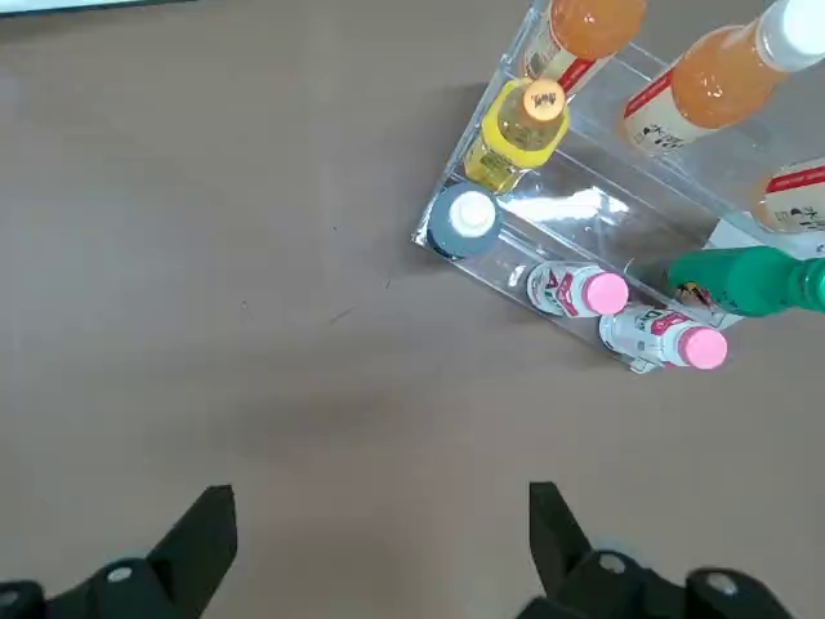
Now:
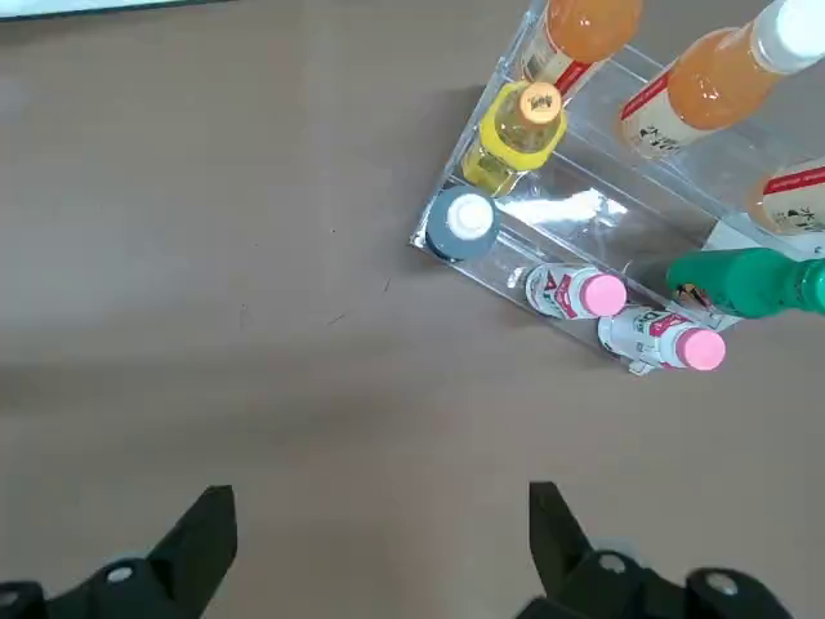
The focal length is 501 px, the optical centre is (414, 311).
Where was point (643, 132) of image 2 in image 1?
[646, 130]
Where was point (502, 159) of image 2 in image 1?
[504, 156]
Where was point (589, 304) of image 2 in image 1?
[591, 303]
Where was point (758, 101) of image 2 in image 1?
[763, 99]
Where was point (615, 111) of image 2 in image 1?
[618, 109]
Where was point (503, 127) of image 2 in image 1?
[505, 124]
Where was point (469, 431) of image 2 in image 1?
[470, 429]
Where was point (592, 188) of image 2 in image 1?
[594, 187]
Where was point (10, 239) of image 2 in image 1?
[11, 235]
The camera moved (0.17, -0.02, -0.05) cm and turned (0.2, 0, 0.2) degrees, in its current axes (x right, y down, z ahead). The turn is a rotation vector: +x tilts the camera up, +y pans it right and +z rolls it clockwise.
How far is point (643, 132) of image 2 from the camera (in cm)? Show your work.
Match in image 1: (646, 130)
Lens distortion: small
Without the rotation = (646, 130) rotated by (-0.2, 0, -0.2) degrees = (645, 131)
Shift in x = 645 - 643 = 2 px, too small to triangulate
Depth ≈ 40.3 cm
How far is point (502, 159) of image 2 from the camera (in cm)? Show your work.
Match in image 1: (504, 156)
Lens distortion: small
Without the rotation = (504, 156) rotated by (-0.2, 0, -0.2) degrees = (503, 158)
Shift in x = 503 - 502 = 1 px, too small to triangulate
Depth ≈ 39.7 cm
